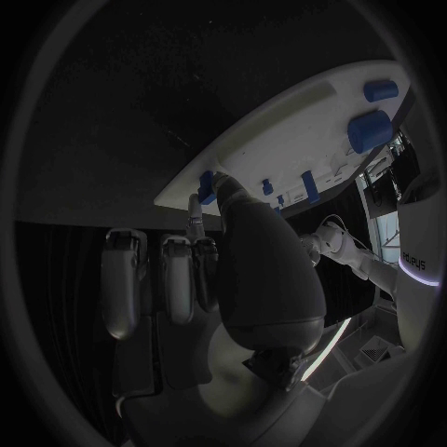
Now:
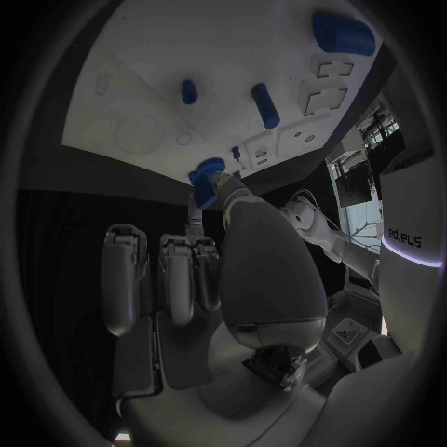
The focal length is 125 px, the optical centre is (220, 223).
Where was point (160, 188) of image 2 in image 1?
[215, 223]
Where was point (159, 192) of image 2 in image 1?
[213, 225]
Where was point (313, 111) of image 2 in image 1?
[340, 171]
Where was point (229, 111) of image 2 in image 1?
[284, 185]
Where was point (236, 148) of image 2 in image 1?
[280, 196]
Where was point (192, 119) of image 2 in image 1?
[259, 192]
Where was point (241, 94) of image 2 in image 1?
[294, 177]
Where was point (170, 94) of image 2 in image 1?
[252, 184]
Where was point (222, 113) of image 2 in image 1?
[279, 186]
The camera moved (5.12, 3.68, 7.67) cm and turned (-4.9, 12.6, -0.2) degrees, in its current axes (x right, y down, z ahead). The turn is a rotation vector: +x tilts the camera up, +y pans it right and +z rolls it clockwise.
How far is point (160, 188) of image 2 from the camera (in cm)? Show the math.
Same point in image 1: (215, 223)
Lens distortion: too large to triangulate
Estimated depth ≈ 28.1 cm
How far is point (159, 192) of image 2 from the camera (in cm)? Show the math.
Same point in image 1: (213, 225)
Lens distortion: too large to triangulate
Estimated depth ≈ 29.6 cm
